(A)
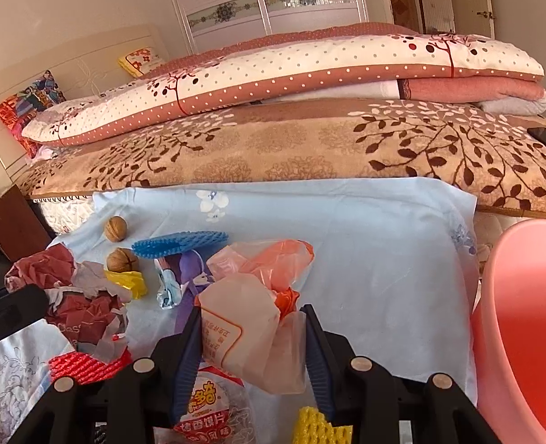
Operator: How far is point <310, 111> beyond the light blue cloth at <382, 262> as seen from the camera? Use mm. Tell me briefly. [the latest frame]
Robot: The gap is 264 mm.
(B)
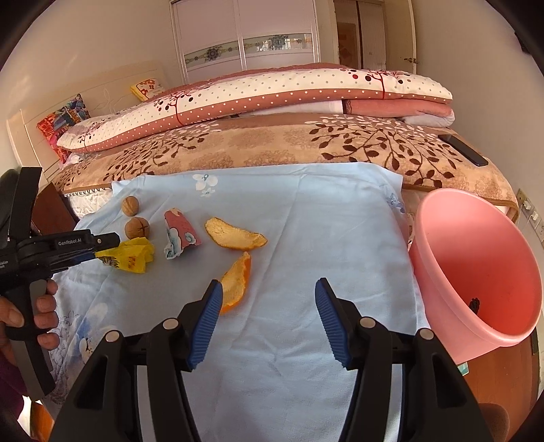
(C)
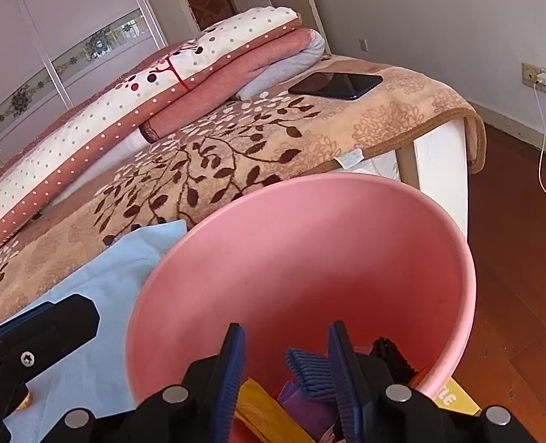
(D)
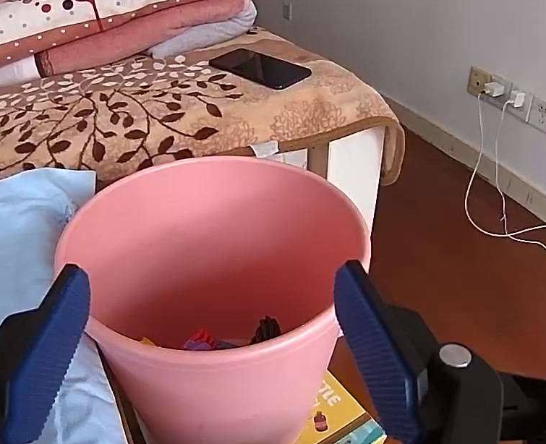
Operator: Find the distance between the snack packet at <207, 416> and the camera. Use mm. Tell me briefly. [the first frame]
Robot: Close to 125 mm.
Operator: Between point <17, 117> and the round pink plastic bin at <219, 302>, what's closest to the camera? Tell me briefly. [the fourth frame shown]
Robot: The round pink plastic bin at <219, 302> is closer.
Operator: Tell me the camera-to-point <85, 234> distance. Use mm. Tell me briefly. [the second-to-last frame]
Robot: 432 mm.
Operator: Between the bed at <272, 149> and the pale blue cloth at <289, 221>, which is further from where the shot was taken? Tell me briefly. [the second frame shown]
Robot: It would be the bed.
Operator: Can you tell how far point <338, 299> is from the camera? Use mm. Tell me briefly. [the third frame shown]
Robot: Its depth is about 299 mm.
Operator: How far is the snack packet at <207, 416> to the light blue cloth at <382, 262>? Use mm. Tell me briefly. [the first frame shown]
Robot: I'd say 182 mm.
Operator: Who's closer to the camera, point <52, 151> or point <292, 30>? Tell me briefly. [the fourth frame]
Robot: point <52, 151>
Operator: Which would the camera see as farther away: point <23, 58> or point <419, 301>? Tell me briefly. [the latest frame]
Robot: Point <419, 301> is the farther one.
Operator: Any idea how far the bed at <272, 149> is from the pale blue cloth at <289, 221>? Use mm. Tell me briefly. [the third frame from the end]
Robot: It comes to 198 mm.
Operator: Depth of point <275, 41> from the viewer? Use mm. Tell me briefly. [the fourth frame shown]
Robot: It's 746 mm away.
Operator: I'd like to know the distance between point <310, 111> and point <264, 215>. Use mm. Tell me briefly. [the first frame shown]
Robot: I'd say 285 mm.
